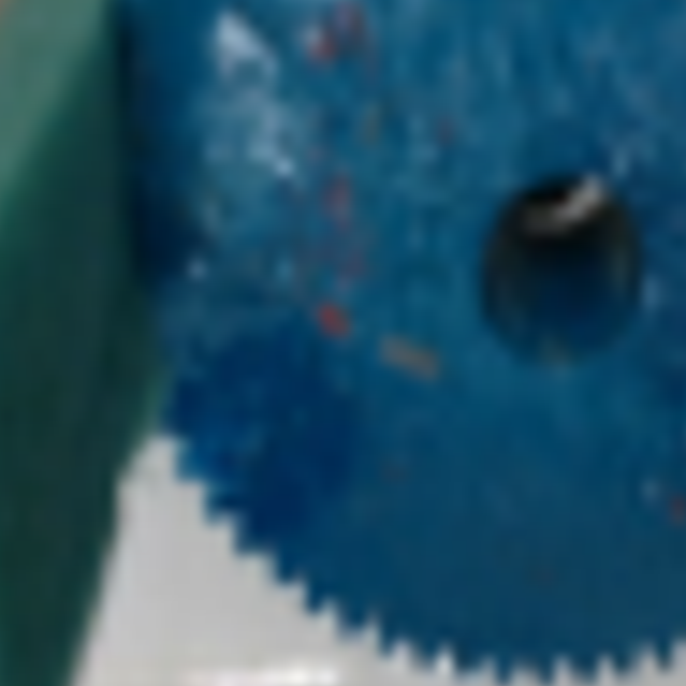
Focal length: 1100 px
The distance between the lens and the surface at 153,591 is 15.8 inches.
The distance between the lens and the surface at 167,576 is 15.7 inches.
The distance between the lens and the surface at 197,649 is 15.9 inches.
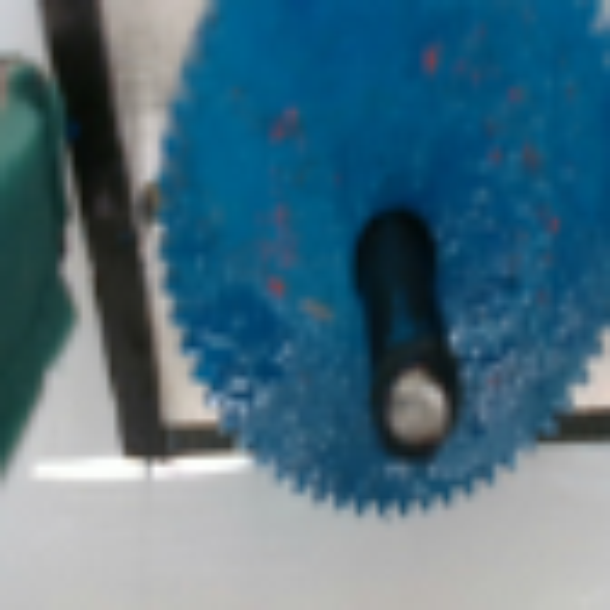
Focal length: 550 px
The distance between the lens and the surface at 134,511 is 15.7 inches.
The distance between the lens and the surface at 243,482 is 15.2 inches.
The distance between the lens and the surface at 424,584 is 16.4 inches.
